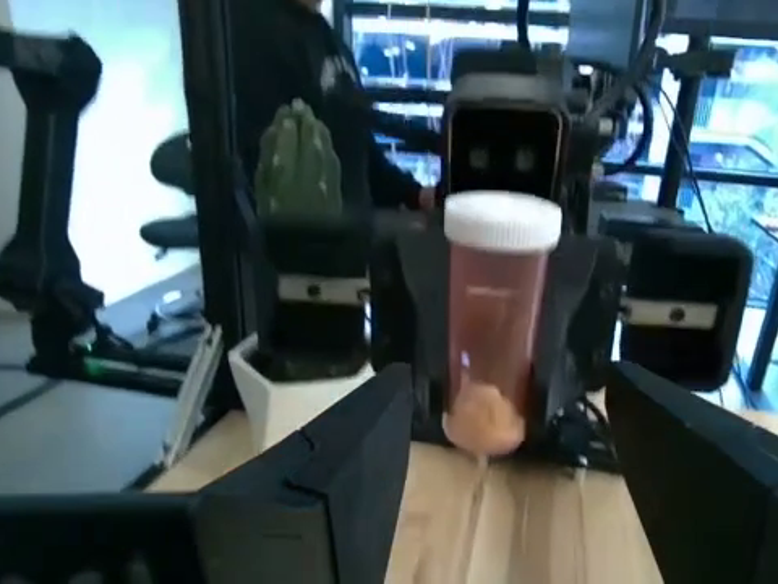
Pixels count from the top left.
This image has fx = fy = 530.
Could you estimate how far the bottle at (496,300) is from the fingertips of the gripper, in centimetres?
Approximately 2cm.

